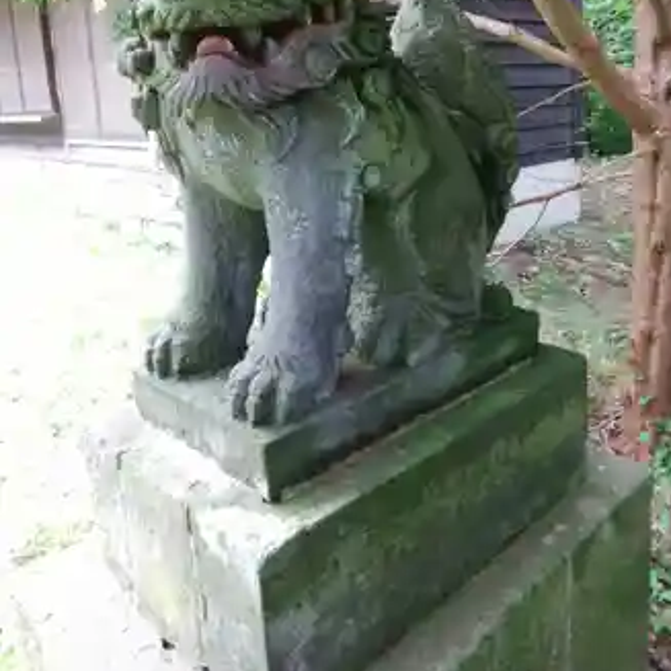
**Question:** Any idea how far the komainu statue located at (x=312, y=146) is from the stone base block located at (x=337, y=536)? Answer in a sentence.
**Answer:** Between the komainu statue located at (x=312, y=146) and the stone base block located at (x=337, y=536), the distance is 0.56 meters.

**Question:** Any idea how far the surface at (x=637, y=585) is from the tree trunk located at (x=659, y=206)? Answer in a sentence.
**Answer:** Between the surface at (x=637, y=585) and the tree trunk located at (x=659, y=206), the distance is 1.03 meters.

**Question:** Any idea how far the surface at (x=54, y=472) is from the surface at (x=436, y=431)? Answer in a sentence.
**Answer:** Between the surface at (x=54, y=472) and the surface at (x=436, y=431), the distance is 1.49 meters.

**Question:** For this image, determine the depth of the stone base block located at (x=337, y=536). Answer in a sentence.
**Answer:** As far as I can tell, the stone base block located at (x=337, y=536) is 1.50 meters from the camera.

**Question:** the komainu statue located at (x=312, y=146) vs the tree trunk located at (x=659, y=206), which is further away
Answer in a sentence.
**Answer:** Ranking the komainu statue located at (x=312, y=146) and the tree trunk located at (x=659, y=206) by depth, the farther comes out as the tree trunk.

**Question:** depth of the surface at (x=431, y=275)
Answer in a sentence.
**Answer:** In this image, the depth of the surface at (x=431, y=275) is roughly 1.73 meters.

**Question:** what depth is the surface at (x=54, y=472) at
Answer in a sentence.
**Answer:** As far as I can tell, the surface at (x=54, y=472) is 2.78 meters from the camera.

